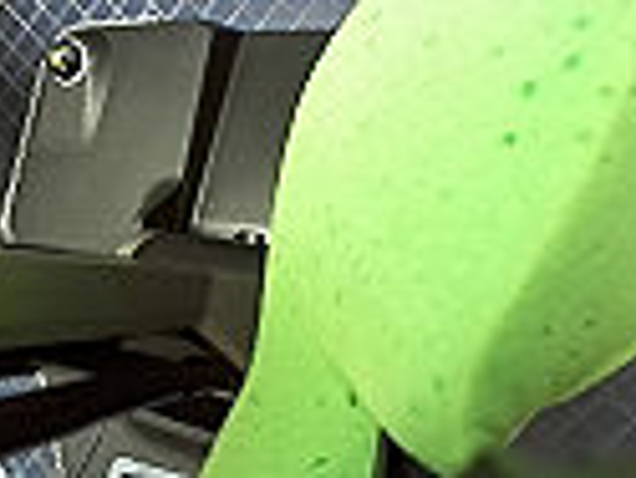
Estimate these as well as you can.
Need the closer of point <38, 302> and point <170, 73> to the camera.
[A] point <170, 73>
[B] point <38, 302>
B
Taking depth into account, what's the distance between point <221, 185> and point <195, 404>?
[A] 224 mm
[B] 538 mm
[C] 145 mm
[D] 347 mm
A
Would point <53, 180> be farther from the viewpoint than point <195, 404>?
[A] No
[B] Yes
B
Please determine how far apart point <170, 73> and point <38, 302> are.
[A] 403 mm
[B] 884 mm
A
Is it more than 300 mm from the camera to point <89, 99>?
[A] No
[B] Yes
B
Find out if point <43, 185> is farther than 1000 mm from the camera
[A] No
[B] Yes
A
camera to point <221, 185> distance pls
[A] 1016 mm
[B] 236 mm
[C] 489 mm
[D] 2108 mm
C
Estimate how far point <53, 180> lies from point <43, 185> in the physical scene.
[A] 28 mm
[B] 15 mm
B
